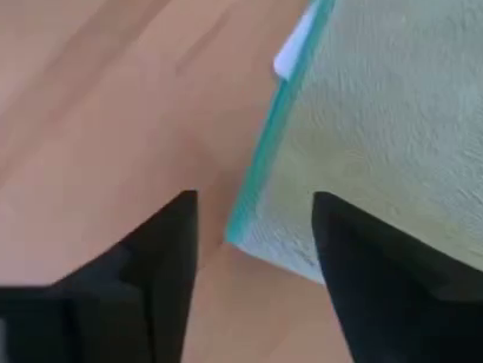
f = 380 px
In this wrist-cam shot, is the white label at (290, 52) on the left or the right side of the fingers? Reply in plain English. Answer: From what I can see, right.
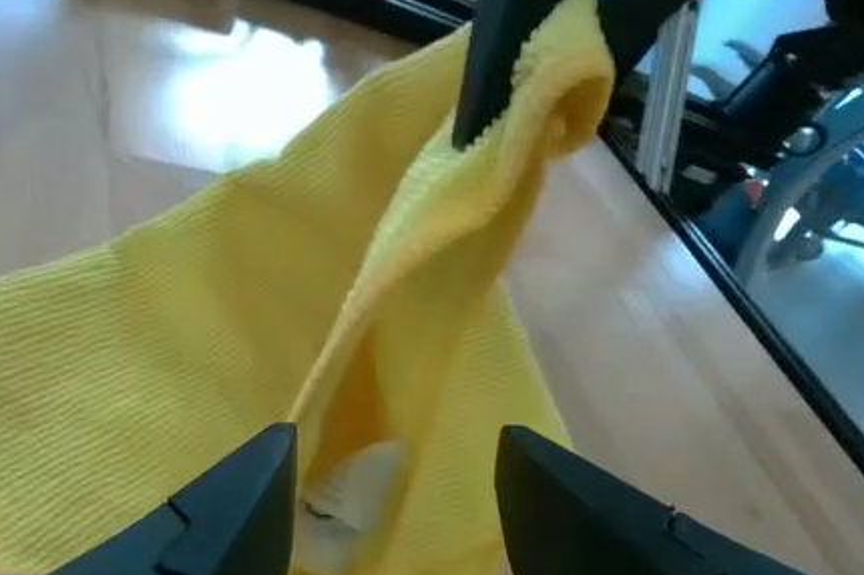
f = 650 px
In this wrist-cam shot, is the yellow towel at (155, 354) on the left or the right side of the fingers? Reply in plain English. Answer: From what I can see, left.
